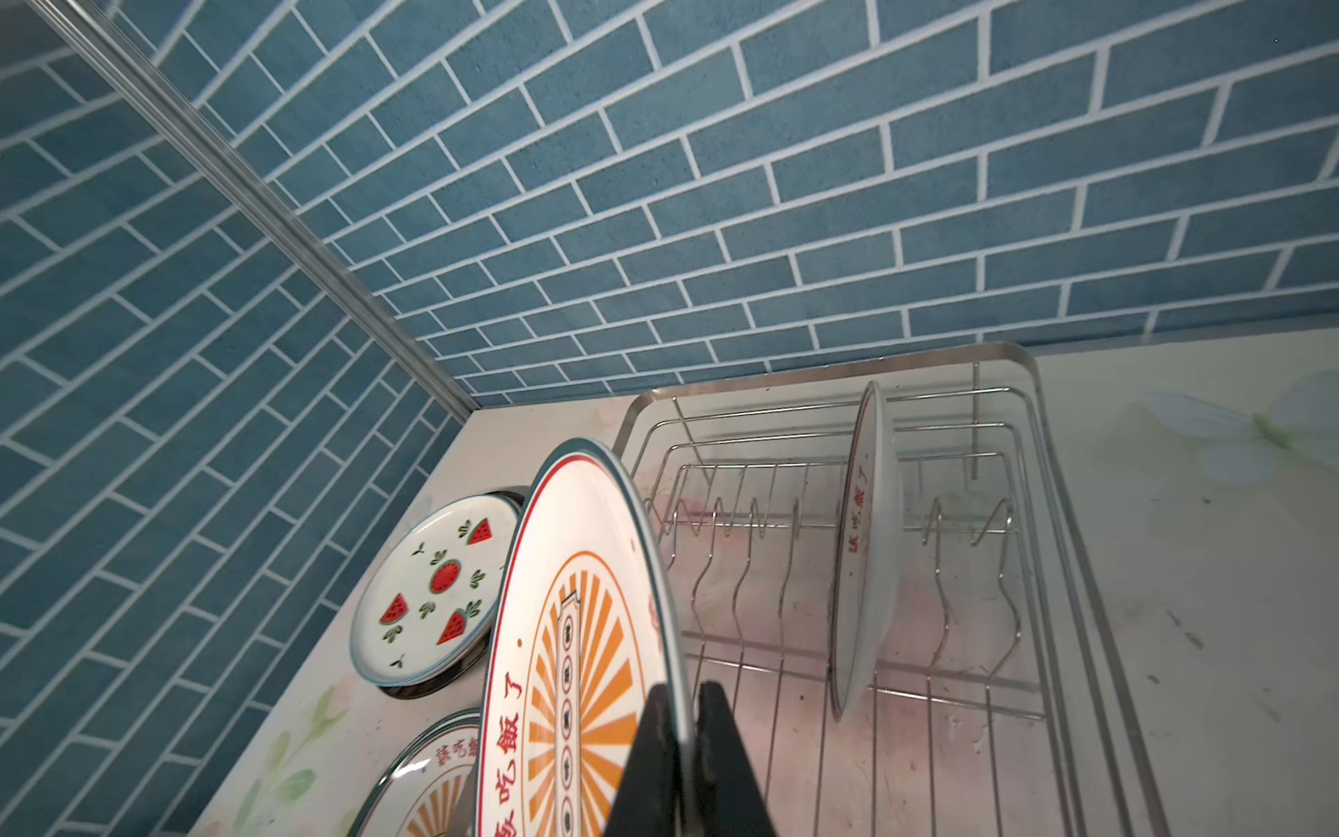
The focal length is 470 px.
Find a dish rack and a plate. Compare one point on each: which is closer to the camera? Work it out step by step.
Dish rack: pixel (987, 736), depth: about 28.2 cm
Plate: pixel (425, 612), depth: about 50.9 cm
Compare the depths: 28.2 < 50.9
Answer: dish rack
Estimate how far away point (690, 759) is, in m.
0.08
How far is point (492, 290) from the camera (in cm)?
62.2
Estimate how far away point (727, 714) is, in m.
0.08
